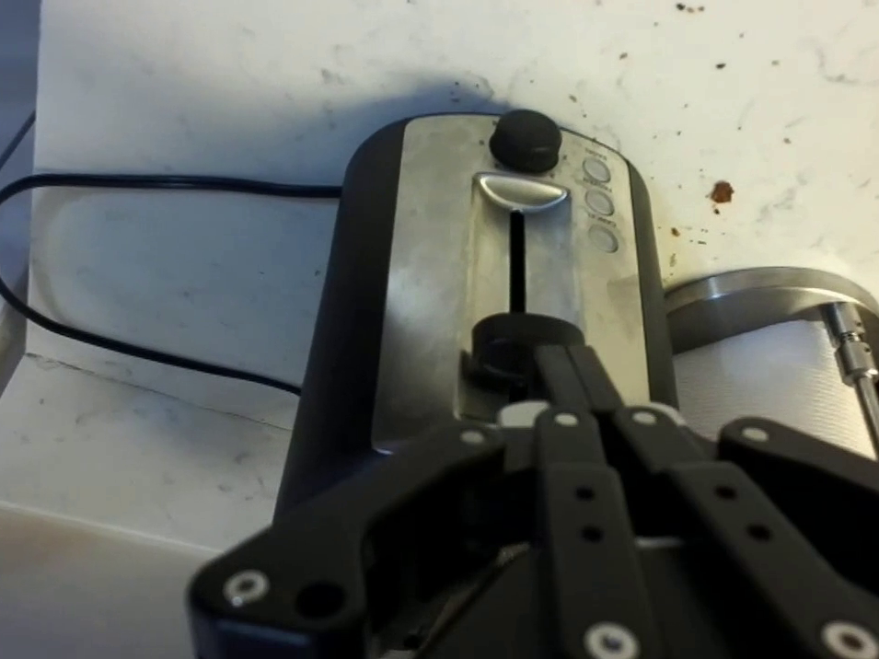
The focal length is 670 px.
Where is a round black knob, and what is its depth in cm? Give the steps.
Location: (527, 142)
Edge pixels: (493, 133), (559, 150)
Span in pixels = sqrt((559 - 493)^2 + (150 - 133)^2) = 68 px
Actual span ≈ 2.6 cm
Depth = focal length * actual span / span in pixels = 670 * 2.6 / 68 = 25.6 cm
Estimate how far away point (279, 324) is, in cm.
43.3
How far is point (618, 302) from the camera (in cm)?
23.2
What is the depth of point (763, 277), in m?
0.366
